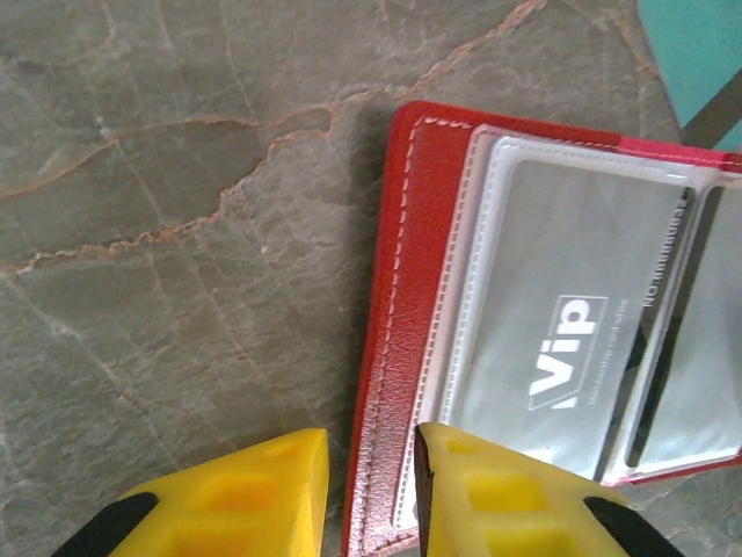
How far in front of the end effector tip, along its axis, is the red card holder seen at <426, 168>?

1.5 cm

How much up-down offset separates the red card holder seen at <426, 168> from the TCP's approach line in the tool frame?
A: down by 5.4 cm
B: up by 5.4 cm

B

